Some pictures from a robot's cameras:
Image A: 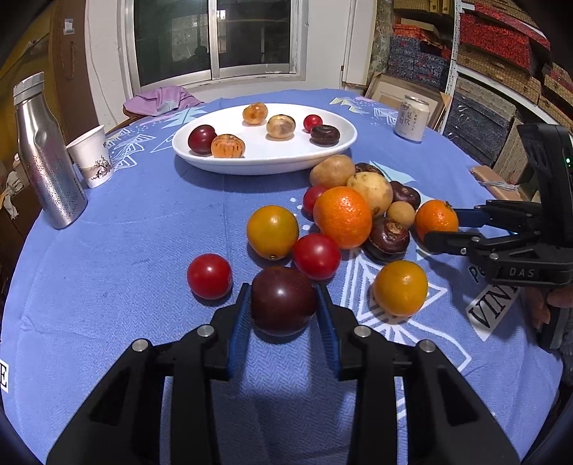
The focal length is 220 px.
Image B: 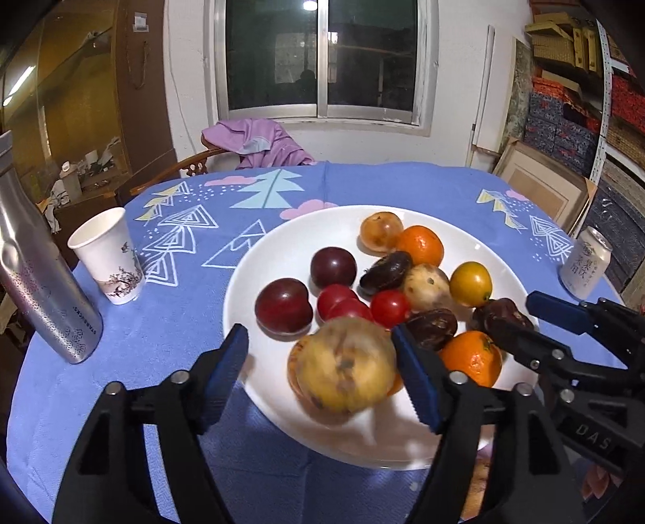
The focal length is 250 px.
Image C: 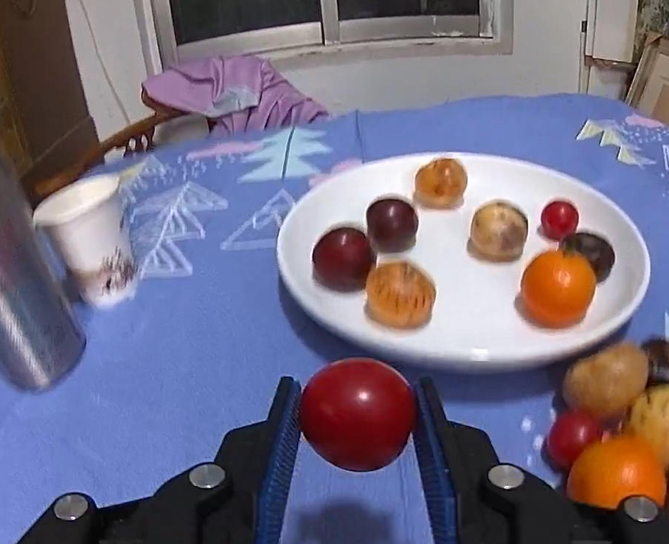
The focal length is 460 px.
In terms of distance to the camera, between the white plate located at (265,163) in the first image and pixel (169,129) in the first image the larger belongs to pixel (169,129) in the first image.
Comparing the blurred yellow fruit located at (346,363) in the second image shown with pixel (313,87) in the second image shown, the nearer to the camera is the blurred yellow fruit located at (346,363) in the second image shown.
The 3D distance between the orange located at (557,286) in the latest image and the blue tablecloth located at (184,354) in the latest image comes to 9.0 inches.
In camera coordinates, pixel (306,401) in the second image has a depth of 5.3 inches.
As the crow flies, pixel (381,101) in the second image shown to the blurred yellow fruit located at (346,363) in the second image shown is 56.3 inches.
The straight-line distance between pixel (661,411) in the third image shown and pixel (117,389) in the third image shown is 11.8 inches.
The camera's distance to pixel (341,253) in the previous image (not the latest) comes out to 7.7 inches.
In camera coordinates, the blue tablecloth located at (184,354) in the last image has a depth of 10.8 inches.
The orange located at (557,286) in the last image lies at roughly 9.1 inches from the camera.
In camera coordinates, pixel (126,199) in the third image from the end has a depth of 8.6 inches.
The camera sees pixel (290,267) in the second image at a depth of 8.9 inches.
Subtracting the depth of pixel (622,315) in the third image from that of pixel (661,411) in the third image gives -2.0 inches.
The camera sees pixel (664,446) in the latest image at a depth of 5.9 inches.
